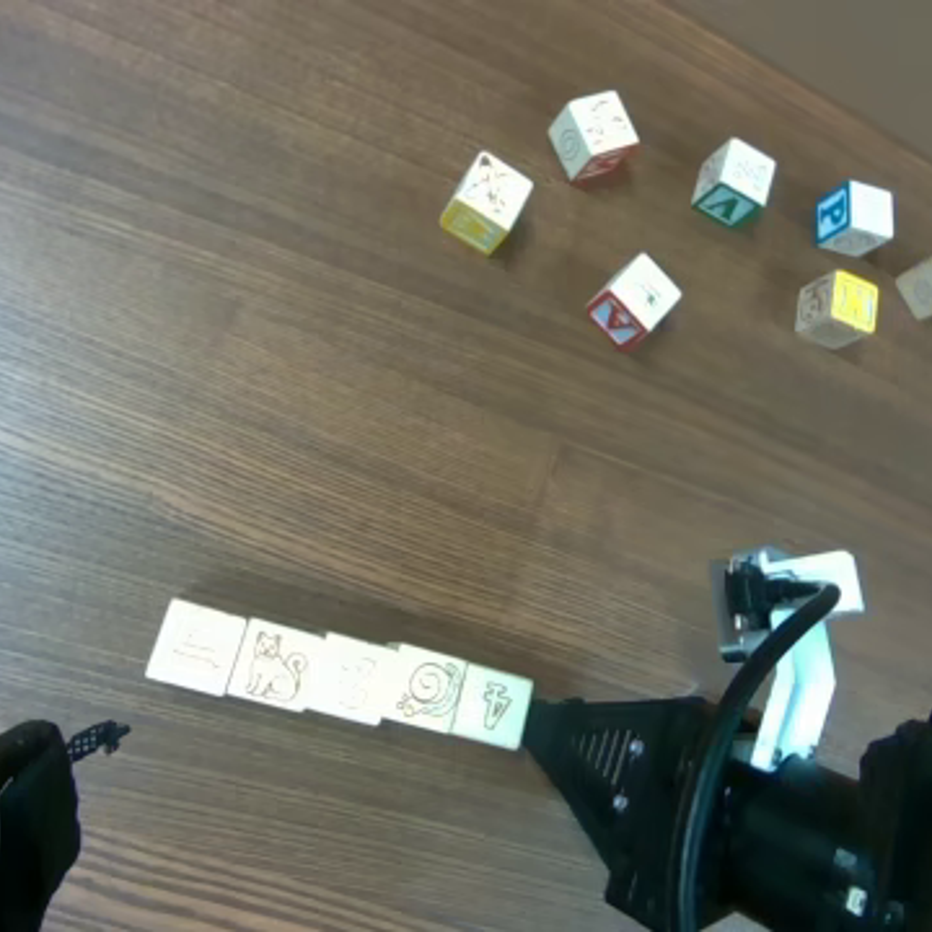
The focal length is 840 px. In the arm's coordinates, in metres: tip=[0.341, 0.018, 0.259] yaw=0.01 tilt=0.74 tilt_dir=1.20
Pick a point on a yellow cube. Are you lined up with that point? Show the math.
Yellow cube: at (837, 299)
Where the gripper would land if lowered vertically: (276, 684)
Gap right in the image ≈ 0.283 m
Gap up in the image ≈ 0.201 m
Image right, in the arm's axes = (cos(yaw), sin(yaw)) = (cos(0.01), sin(0.01)) = (1.000, 0.010)
Image up, in the arm's axes = (-sin(yaw), cos(yaw)) = (-0.010, 1.000)
Move = gap right × image right + gap up × image up = 0.283 × (1.000, 0.010) + 0.201 × (-0.010, 1.000) = (0.281, 0.204) m
New position = tip + move = (0.341, 0.018) + (0.281, 0.204) = (0.622, 0.222) m
Distance to move = √(0.281² + 0.204²) = 0.347 m
Lined up (within 0.02 m)? 0.347 ≥ 0.02, so no
